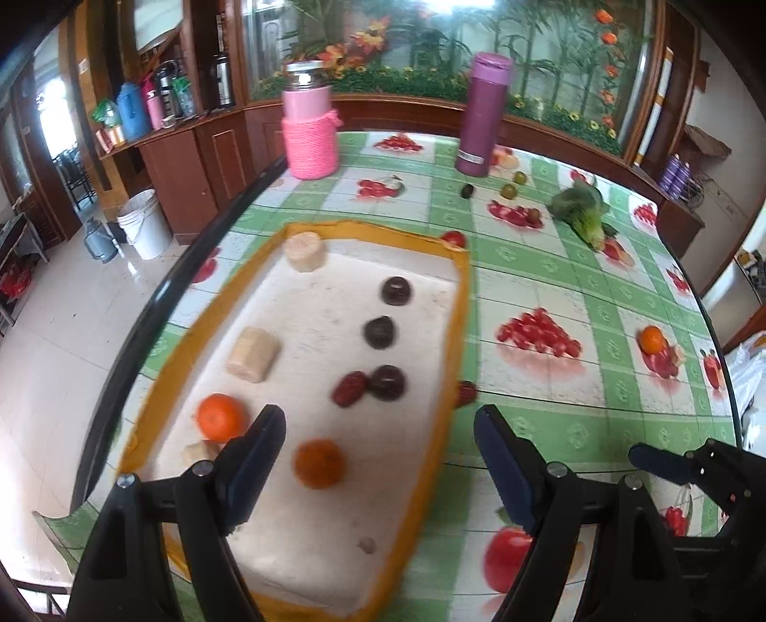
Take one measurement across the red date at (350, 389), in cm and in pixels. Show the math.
Real size ≈ 2.9 cm
Edges: (337, 405), (364, 373)
Apparent size = √((364 − 337)² + (405 − 373)²) = 42 px
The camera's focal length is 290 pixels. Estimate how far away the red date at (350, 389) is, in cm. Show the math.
Depth = focal length × real size ÷ apparent size = 290 × 2.9 ÷ 42 = 20.0 cm
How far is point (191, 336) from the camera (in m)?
0.19
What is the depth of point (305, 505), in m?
0.16
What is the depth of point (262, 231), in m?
0.32
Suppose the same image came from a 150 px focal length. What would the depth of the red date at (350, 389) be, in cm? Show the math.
Depth = focal length × real size ÷ apparent size = 150 × 2.9 ÷ 42 = 10.4 cm
